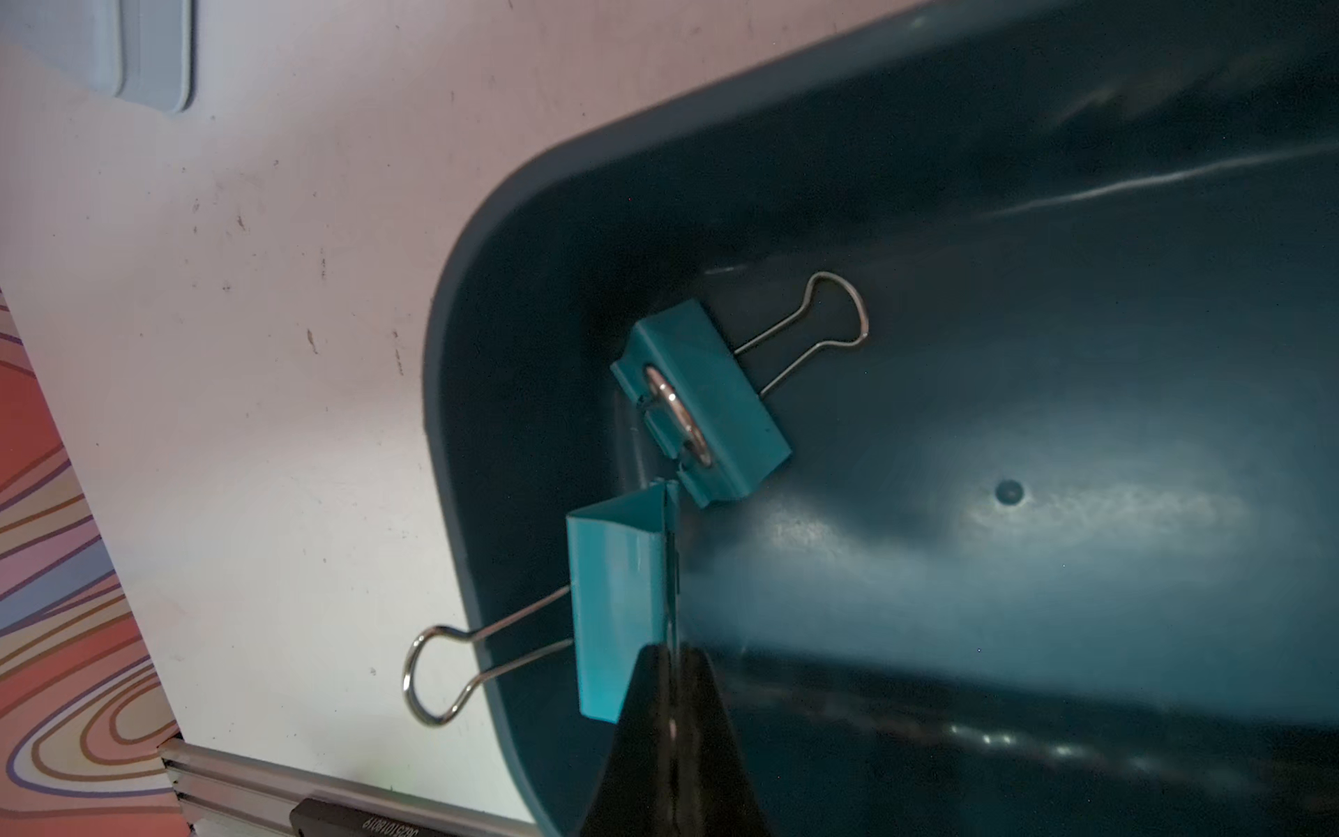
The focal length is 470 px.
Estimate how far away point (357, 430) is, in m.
0.22
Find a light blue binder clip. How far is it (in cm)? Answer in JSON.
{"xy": [713, 428], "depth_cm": 12.5}
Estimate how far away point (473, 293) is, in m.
0.09
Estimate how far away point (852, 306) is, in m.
0.12
